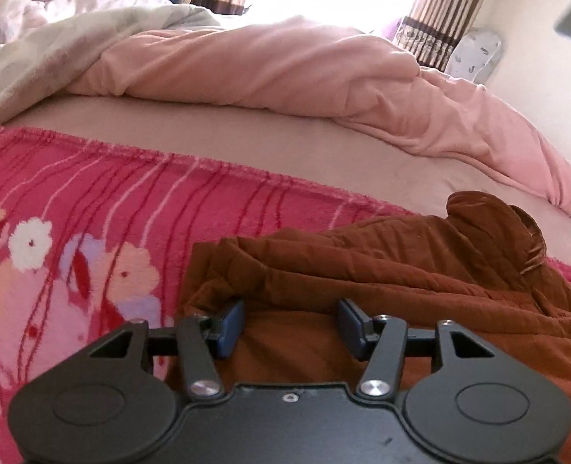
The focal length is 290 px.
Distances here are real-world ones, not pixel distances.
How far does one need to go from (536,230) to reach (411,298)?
0.235 meters

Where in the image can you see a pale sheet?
[246, 137]

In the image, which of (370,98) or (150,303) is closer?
(150,303)

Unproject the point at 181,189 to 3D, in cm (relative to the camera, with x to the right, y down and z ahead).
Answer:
(-9.1, -3.7, 24.0)

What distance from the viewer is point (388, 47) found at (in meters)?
0.429

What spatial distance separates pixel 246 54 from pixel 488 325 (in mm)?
409

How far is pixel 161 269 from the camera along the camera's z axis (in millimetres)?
177

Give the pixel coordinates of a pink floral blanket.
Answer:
(72, 222)

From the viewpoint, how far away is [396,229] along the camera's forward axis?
0.213m

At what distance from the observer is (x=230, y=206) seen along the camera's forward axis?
0.785 feet

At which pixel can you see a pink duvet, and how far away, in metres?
(285, 67), 0.361 metres

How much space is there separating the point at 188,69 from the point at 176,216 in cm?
24.9

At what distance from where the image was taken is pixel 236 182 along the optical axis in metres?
0.266

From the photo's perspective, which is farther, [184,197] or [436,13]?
[436,13]

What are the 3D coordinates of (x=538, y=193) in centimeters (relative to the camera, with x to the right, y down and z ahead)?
(67.4, -10.4, 54.0)

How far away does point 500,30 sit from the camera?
1324 millimetres

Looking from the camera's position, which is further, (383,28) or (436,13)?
(383,28)

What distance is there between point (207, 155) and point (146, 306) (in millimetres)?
189

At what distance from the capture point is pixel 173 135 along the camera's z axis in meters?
0.312

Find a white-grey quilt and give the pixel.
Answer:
(33, 51)

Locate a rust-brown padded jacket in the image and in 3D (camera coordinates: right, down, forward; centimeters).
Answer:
[402,277], at (6.7, 2.6, 15.5)

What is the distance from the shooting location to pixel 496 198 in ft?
0.747
